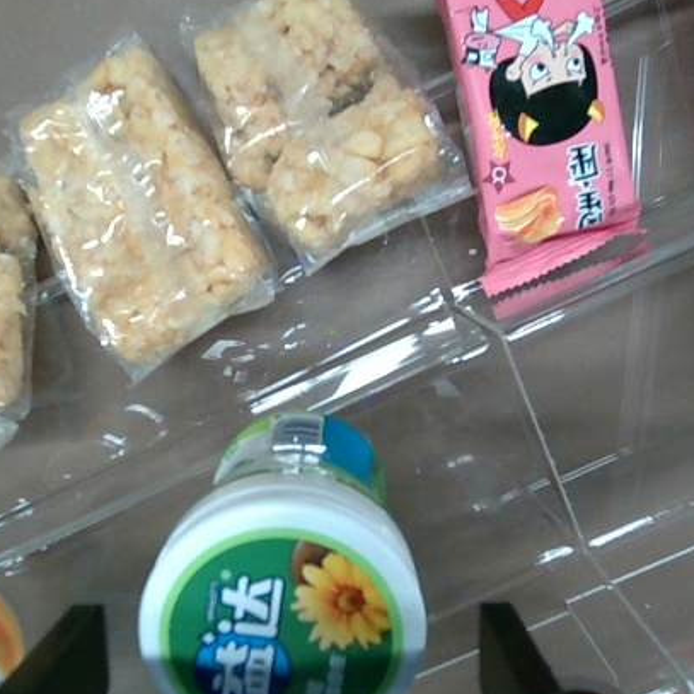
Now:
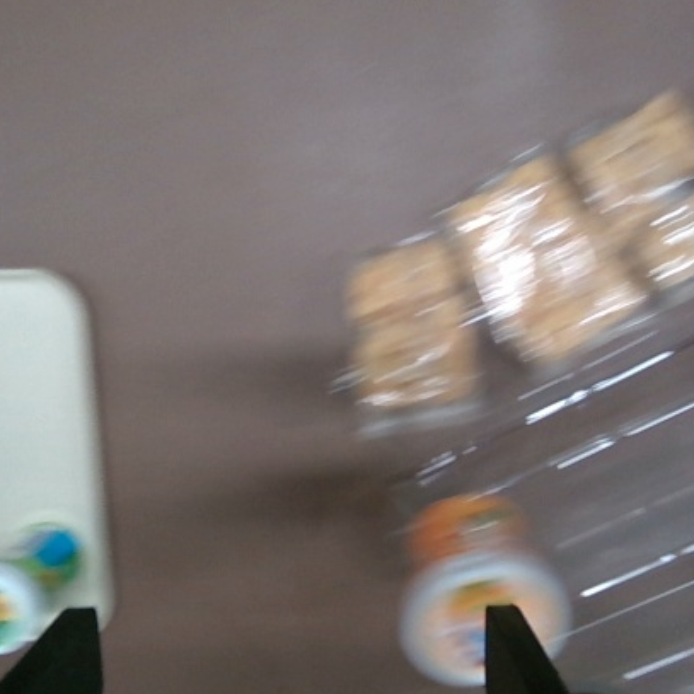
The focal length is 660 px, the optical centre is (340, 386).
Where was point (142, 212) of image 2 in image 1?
out of view
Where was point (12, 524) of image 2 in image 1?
out of view
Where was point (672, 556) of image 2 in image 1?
hidden
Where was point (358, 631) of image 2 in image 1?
out of view
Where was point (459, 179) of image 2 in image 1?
[46, 87]
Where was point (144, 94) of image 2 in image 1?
out of view
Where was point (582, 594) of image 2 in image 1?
out of view
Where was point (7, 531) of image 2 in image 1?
out of view
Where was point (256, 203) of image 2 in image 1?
out of view
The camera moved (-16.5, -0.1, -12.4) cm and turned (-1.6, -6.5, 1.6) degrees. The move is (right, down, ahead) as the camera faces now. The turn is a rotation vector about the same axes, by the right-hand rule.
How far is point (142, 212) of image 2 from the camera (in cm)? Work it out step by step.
Same point in image 1: out of view, so can't triangulate
Depth: about 41.9 cm
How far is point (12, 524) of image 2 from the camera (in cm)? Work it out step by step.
Same point in image 1: out of view, so can't triangulate
Depth: about 47.0 cm
